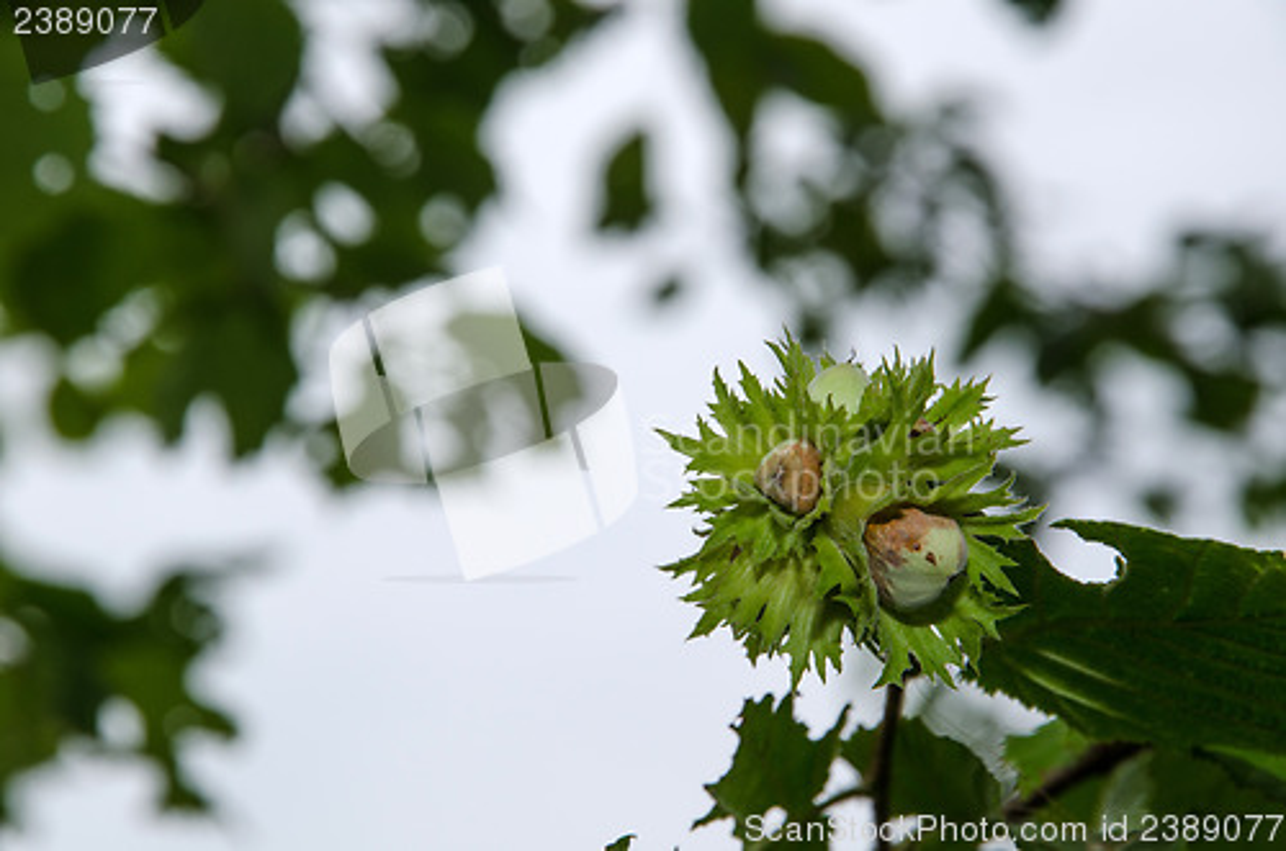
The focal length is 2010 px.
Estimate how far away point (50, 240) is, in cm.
83.3
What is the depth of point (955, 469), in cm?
31.3
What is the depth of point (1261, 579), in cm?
34.4
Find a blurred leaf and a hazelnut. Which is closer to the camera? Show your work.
Blurred leaf: pixel (626, 186), depth: about 118.8 cm
Hazelnut: pixel (914, 556), depth: about 31.1 cm
Depths: 31.1 < 118.8
Answer: hazelnut
